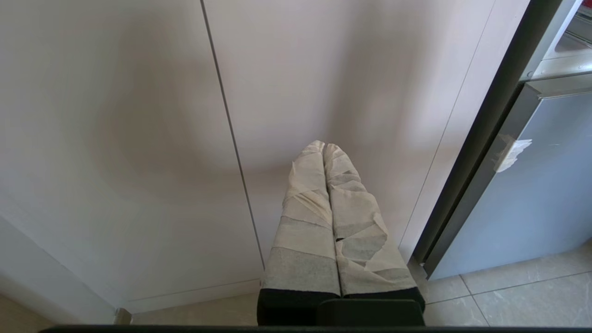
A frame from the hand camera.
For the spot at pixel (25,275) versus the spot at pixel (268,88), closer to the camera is the spot at pixel (268,88).
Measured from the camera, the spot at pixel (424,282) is 112.0 centimeters away.
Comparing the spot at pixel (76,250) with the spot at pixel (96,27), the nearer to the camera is the spot at pixel (96,27).
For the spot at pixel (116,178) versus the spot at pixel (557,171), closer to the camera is the spot at pixel (116,178).
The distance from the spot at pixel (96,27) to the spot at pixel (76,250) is 54.9 centimeters.
